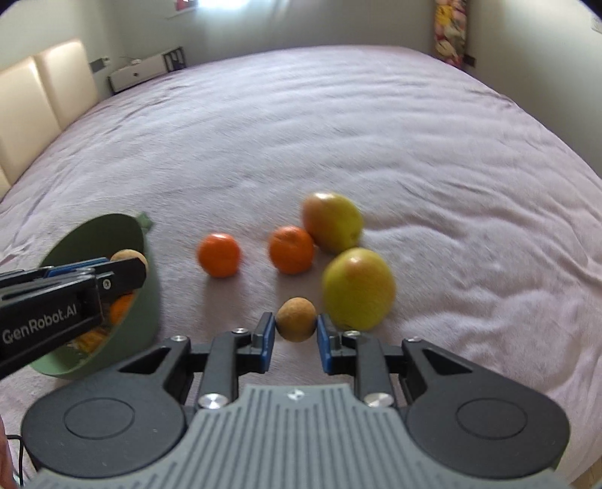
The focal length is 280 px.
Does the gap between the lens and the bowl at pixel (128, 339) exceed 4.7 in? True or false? True.
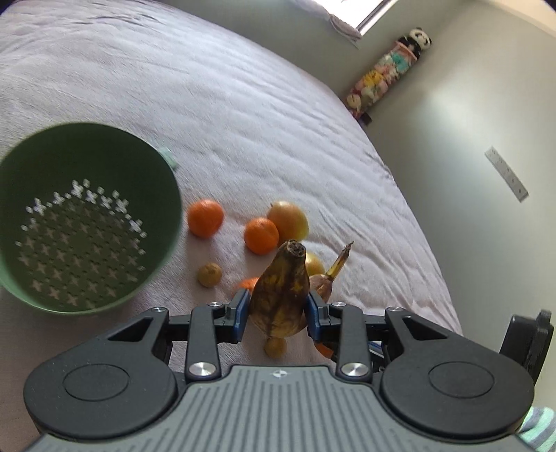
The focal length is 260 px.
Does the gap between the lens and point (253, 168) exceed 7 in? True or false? True.
